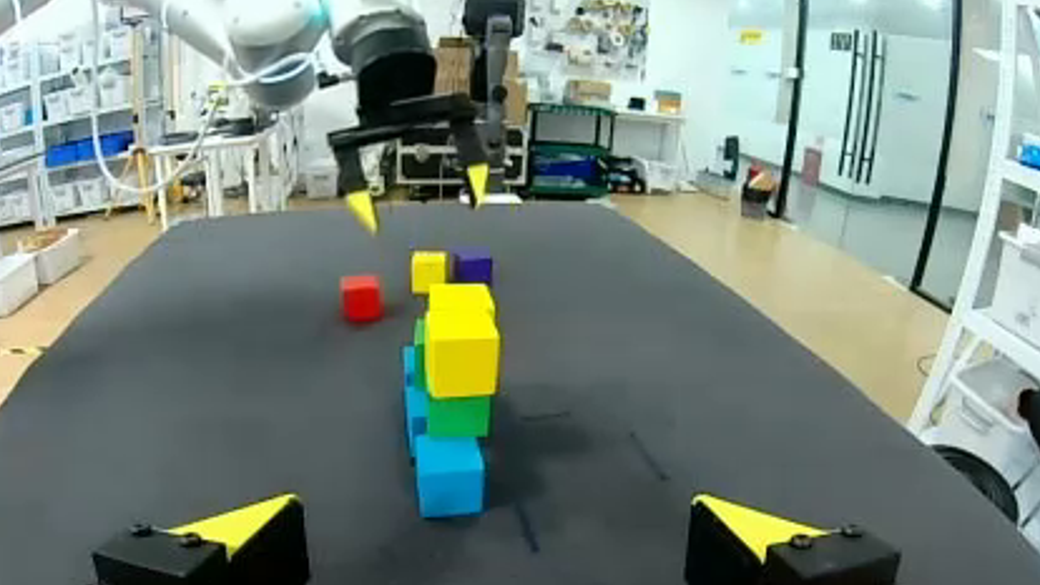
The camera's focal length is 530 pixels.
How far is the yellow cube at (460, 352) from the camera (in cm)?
22.5
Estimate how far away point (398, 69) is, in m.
0.393
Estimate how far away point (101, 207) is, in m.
3.458
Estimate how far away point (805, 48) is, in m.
3.503
